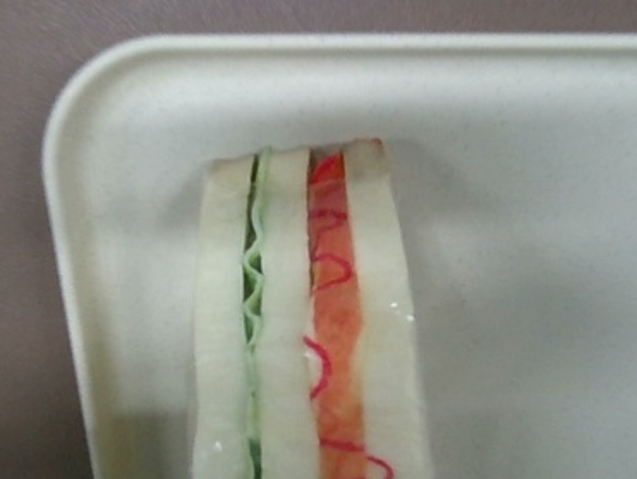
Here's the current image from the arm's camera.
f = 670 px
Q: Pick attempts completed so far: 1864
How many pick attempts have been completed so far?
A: 1864 pick attempts
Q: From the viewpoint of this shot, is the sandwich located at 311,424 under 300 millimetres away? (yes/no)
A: Yes.
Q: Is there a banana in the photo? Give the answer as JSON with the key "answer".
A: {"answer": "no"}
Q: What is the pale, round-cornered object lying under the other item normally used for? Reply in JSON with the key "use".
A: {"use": "holding or carrying food and other items"}
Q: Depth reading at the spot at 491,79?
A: It's roughly 183 millimetres from the lens.
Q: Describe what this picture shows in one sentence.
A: A sandwich with green and orange-red layers, which may be a toy or replica, lies on an off-white tray on a brownish surface.
